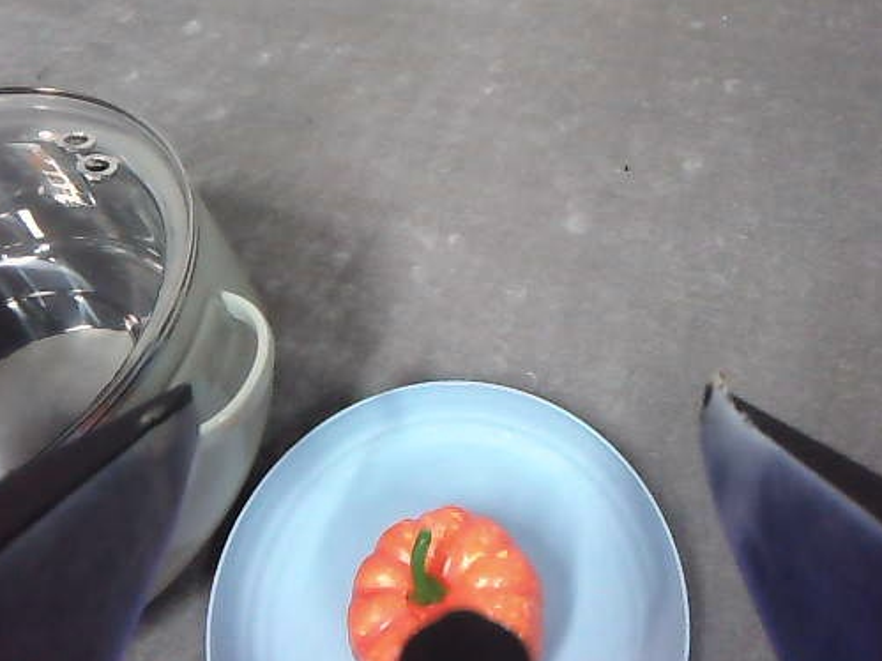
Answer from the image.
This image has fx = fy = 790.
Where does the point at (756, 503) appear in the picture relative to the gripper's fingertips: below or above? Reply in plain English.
The point at (756, 503) appears below the gripper's fingertips in the picture.
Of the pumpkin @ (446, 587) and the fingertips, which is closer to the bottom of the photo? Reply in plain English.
The pumpkin @ (446, 587) is closer to the bottom edge than the fingertips.
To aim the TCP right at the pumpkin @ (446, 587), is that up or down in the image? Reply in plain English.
Per the wrist feed, pointing the jaws at the pumpkin @ (446, 587) needs a move down.
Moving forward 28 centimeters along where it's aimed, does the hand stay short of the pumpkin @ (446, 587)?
no
